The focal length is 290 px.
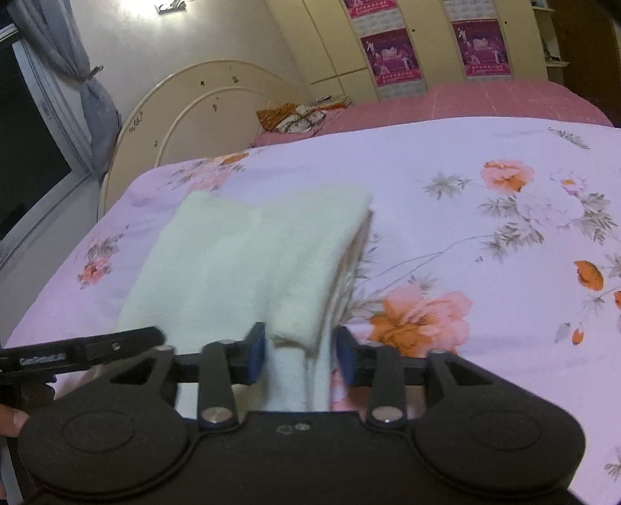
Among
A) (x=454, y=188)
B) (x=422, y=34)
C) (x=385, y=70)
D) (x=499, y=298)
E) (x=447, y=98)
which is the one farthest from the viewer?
(x=385, y=70)

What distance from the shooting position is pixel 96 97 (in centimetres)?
73.6

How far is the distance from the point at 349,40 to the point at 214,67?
1.118 m

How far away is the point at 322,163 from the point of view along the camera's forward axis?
13.15 inches

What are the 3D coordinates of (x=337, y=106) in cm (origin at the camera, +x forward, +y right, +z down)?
(192.5, 23.6, -120.0)

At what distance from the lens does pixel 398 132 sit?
1.079 feet

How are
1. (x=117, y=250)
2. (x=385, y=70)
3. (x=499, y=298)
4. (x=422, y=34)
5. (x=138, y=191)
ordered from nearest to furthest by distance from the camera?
(x=499, y=298) → (x=117, y=250) → (x=138, y=191) → (x=422, y=34) → (x=385, y=70)

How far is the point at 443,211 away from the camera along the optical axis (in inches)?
7.69

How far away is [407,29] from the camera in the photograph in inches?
57.74

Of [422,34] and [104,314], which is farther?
[422,34]

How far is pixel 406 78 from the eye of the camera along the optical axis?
176.6 centimetres

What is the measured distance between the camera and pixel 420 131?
0.311 m

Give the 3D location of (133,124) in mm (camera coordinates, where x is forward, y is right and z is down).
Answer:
(924, -694, -580)

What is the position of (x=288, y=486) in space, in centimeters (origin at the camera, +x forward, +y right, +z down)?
(4.1, -0.3, 3.9)

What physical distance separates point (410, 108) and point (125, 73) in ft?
4.578

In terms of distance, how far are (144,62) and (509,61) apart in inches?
90.86

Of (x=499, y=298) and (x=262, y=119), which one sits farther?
(x=262, y=119)

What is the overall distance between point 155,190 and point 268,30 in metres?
1.941

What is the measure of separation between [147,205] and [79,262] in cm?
17.8

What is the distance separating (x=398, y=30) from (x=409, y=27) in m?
0.090

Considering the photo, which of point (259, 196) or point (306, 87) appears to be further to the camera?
point (306, 87)

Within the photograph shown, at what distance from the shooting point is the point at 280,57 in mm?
1740

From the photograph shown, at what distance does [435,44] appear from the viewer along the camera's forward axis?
4.858ft
